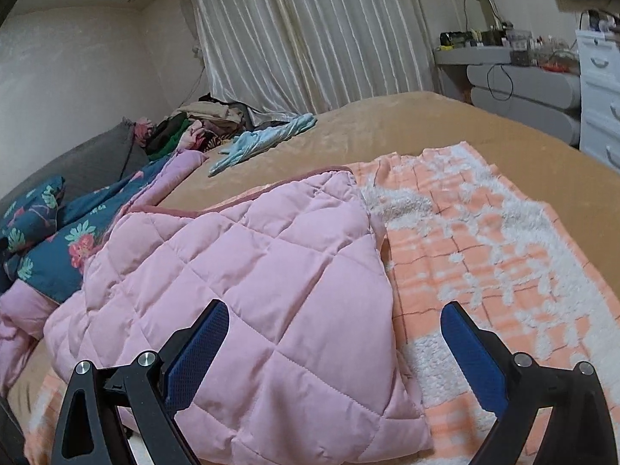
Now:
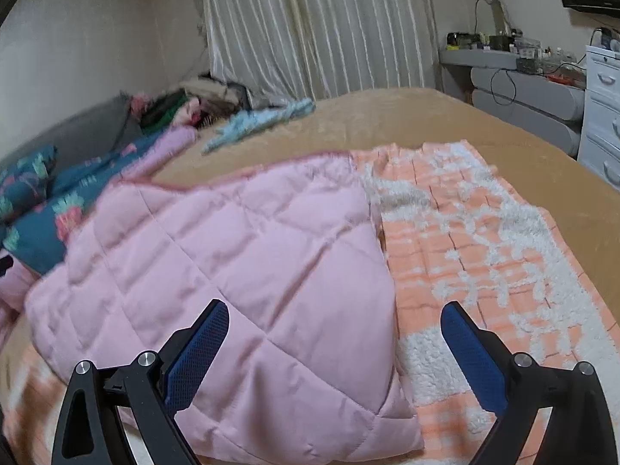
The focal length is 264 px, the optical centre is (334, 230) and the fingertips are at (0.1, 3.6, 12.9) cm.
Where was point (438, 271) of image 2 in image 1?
[443, 275]
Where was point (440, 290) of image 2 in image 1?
[445, 293]
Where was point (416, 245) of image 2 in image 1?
[420, 251]
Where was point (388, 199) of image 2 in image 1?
[391, 208]
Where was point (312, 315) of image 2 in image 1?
[316, 326]
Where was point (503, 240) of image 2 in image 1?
[506, 238]
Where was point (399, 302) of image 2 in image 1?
[405, 308]
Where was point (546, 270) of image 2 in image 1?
[550, 264]
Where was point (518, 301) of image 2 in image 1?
[523, 297]
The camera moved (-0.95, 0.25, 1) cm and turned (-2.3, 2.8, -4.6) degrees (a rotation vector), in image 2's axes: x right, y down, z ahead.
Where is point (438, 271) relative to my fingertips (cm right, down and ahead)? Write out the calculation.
In image 1: (443, 275)
Lens distortion: small
Corrected for the turn = (443, 275) rotated by (2.3, -2.8, 4.6) degrees = (424, 271)
Shift in x = 424 - 438 = -14 px
Pixels from centre = 424 - 334 = 90 px
Depth = (focal length * move right - pixels from centre * move ahead) / shift = (264 * (-0.95) - 90 * 1) / (-14) = (-250.8 - 90) / (-14) = -340.8 / (-14) = 24.3 cm
Right of the camera ≈ 10.3 cm
Down from the camera ≈ 4.1 cm
From the fingertips = (right, down, depth) - fingertips = (10.3, 4.1, 24.3) - (0.1, 3.6, 12.9) = (10.2, 0.5, 11.4) cm
Would closing now pinch that exact spot? no
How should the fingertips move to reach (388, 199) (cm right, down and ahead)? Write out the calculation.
In image 1: (391, 208)
Lens distortion: small
Corrected for the turn = (391, 208) rotated by (2.3, -2.8, 4.6) degrees = (380, 202)
Shift in x = 380 - 388 = -8 px, too small to triangulate
Estimated depth ≈ 36.4 cm
Right of the camera ≈ 7.6 cm
Down from the camera ≈ -4.3 cm
From the fingertips = (right, down, depth) - fingertips = (7.6, -4.3, 36.4) - (0.1, 3.6, 12.9) = (7.5, -7.9, 23.5) cm
Would closing now pinch that exact spot? no
